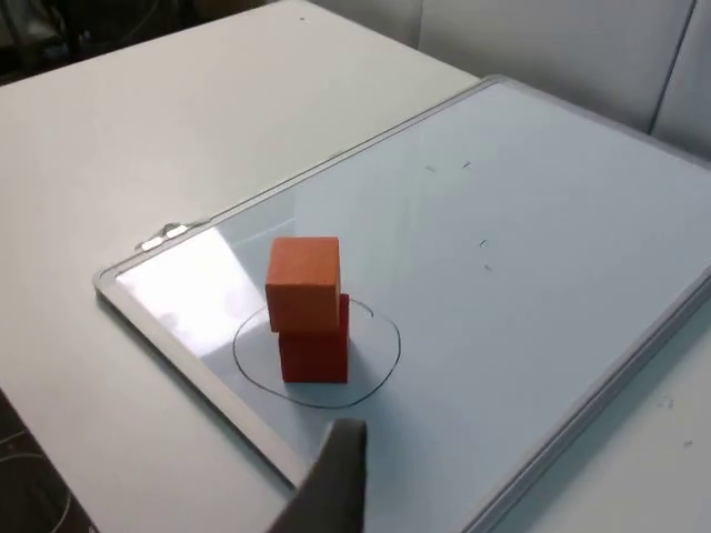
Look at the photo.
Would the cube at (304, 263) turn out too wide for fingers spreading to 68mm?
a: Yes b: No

b

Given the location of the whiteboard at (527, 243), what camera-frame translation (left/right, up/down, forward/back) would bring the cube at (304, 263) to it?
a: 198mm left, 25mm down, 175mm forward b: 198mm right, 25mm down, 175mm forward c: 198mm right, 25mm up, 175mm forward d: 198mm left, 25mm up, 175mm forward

c

